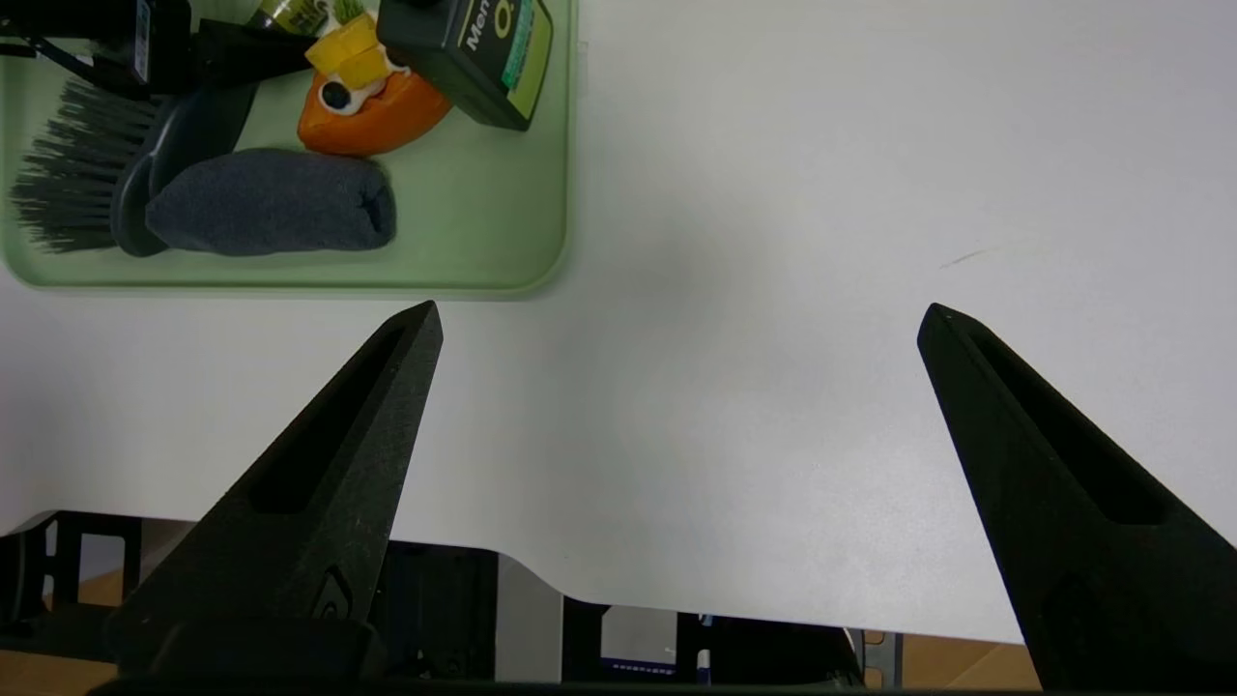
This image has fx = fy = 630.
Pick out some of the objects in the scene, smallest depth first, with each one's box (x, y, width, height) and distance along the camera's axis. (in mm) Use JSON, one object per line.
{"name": "yellow sponge piece", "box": [336, 13, 43, 42], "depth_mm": 306}
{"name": "yellow sponge piece", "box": [337, 46, 52, 44], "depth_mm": 309}
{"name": "rolled dark gray cloth", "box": [146, 149, 249, 107], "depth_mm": 322}
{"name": "orange toy", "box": [298, 71, 154, 86], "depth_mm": 333}
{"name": "black brush", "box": [10, 80, 247, 176], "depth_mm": 343}
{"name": "green plastic tray", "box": [0, 0, 577, 295], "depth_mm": 352}

